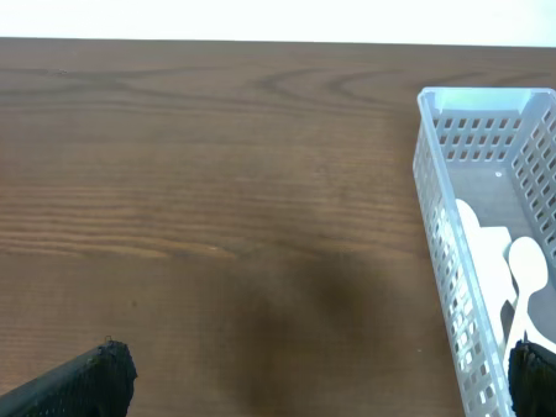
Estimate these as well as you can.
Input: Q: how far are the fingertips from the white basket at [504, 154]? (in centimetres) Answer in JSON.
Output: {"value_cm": 39.0}
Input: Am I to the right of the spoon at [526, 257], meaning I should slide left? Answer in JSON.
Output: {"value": false}
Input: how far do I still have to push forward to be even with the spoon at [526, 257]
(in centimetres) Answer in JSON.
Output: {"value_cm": 23.7}
